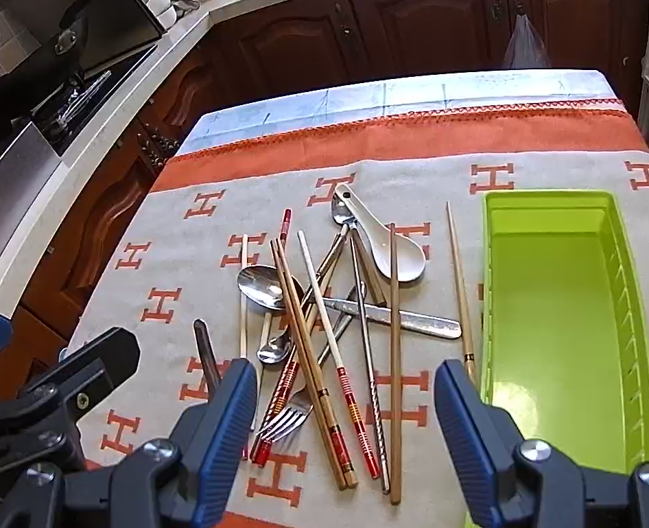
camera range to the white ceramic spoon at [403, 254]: 37 cm.
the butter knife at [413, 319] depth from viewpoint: 33 cm.
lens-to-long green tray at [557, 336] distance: 28 cm.
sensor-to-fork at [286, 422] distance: 31 cm.
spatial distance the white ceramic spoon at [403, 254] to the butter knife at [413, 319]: 7 cm.
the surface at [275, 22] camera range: 90 cm.
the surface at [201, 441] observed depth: 9 cm.
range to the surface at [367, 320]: 35 cm.
